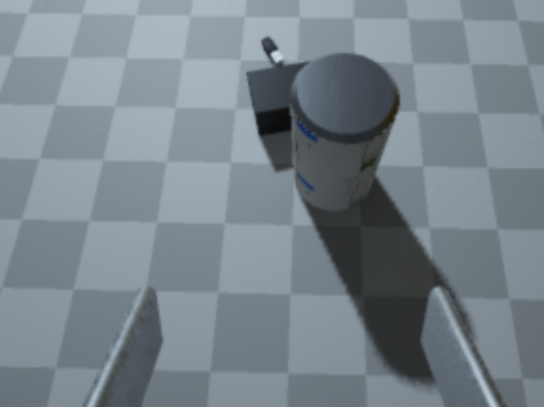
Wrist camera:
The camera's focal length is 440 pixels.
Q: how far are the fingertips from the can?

0.171 m away.

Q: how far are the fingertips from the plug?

0.359 m away.

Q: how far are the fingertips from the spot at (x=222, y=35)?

0.393 m away.

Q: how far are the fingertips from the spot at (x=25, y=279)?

0.327 m away.

